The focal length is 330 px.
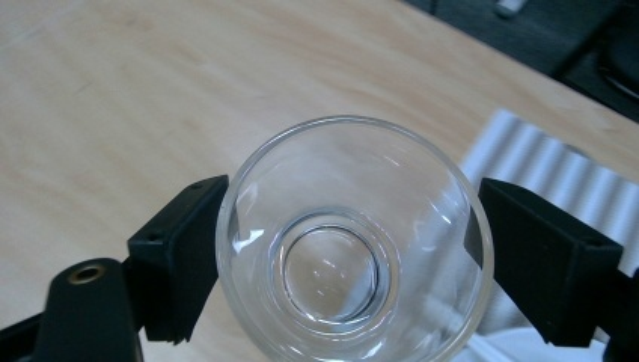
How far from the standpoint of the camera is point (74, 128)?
26.9cm

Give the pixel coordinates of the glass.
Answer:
[332,172]

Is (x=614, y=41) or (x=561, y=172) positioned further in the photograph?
(x=614, y=41)

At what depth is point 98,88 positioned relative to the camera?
287mm

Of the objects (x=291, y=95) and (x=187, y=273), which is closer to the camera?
(x=187, y=273)

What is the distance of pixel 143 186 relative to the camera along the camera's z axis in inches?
9.85

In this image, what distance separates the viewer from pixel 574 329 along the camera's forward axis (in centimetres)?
7.0

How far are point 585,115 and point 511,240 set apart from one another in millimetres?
298

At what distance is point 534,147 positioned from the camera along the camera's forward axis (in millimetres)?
279

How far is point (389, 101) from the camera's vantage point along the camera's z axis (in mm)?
293

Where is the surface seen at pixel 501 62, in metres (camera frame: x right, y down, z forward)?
(0.179, -0.117, 0.318)

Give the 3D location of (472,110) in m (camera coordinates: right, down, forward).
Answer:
(0.139, -0.064, 0.293)

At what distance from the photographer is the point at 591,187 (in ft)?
0.87

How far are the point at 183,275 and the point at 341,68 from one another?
272 mm

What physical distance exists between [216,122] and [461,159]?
0.682 feet

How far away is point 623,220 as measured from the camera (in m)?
0.25

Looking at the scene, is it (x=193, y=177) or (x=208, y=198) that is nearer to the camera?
(x=208, y=198)

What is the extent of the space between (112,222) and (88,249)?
2.3cm
